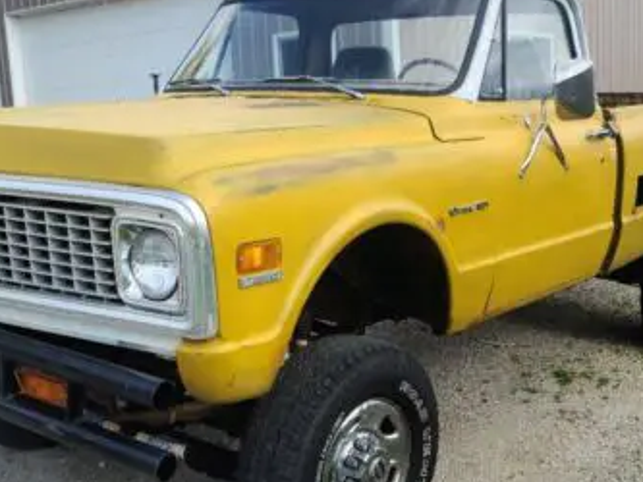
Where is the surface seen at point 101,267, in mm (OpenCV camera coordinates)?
(-644, 76, 2728)

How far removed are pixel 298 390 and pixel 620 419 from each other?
2.33 meters

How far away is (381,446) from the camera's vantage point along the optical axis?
125 inches

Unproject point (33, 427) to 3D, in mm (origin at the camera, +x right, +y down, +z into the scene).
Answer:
(-857, 555, 2791)

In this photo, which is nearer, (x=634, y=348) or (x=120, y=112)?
(x=120, y=112)

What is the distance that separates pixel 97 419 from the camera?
112 inches

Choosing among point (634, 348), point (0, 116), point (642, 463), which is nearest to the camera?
point (0, 116)

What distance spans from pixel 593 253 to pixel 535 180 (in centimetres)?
74

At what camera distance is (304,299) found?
9.22 ft

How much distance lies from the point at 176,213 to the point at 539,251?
6.64 ft

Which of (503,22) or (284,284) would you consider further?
(503,22)

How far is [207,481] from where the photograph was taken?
157 inches

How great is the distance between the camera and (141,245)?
104 inches

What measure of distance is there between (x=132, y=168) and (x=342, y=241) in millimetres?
697

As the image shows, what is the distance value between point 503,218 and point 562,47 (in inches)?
57.6

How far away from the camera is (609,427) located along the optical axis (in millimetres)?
4434

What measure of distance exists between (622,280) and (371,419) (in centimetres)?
299

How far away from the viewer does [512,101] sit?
4.09 metres

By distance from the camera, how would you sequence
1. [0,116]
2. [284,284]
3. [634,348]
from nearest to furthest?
[284,284] < [0,116] < [634,348]

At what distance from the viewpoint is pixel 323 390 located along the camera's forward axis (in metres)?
2.84

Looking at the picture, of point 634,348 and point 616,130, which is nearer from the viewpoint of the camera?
point 616,130

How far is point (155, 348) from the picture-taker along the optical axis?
2623mm

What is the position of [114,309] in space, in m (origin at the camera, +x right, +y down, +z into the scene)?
(-0.60, 0.20, 2.71)
